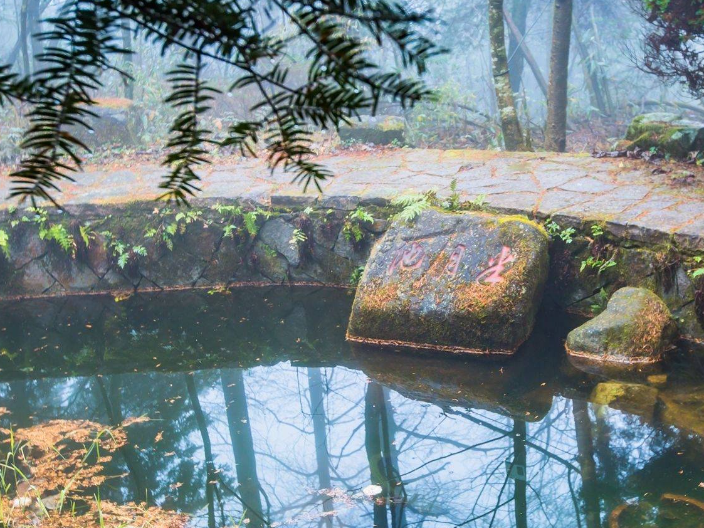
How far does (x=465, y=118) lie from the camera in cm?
1396

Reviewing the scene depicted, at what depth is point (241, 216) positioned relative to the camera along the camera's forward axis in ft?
26.1

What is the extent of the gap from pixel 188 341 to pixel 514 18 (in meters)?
12.7

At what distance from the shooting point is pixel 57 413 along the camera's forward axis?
5743 mm

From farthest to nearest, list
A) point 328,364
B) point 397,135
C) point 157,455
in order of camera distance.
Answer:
point 397,135 > point 328,364 > point 157,455

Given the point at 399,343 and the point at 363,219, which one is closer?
the point at 399,343

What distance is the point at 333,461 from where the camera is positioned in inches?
189

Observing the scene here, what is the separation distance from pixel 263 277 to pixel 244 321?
95cm

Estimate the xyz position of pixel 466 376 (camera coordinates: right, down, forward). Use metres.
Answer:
(0.80, 0.79, 5.59)

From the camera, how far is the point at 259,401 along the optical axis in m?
5.75

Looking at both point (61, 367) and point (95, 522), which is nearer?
point (95, 522)

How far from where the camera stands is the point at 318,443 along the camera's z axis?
16.6ft

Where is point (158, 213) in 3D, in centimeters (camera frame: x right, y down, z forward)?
(-184, -47, 811)

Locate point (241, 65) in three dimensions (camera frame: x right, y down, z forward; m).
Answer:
(-0.12, -0.21, 0.90)

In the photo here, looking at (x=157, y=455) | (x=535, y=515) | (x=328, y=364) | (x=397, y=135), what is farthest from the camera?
(x=397, y=135)

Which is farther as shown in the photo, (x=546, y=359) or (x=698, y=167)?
(x=698, y=167)

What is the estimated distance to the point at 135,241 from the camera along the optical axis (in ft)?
26.7

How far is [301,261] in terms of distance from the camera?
26.1 ft

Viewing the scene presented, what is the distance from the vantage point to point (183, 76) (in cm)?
93

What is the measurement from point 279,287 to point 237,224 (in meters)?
0.72

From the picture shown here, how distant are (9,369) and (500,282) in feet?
12.7

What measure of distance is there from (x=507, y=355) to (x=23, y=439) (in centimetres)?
324

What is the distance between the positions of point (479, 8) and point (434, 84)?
3119 mm
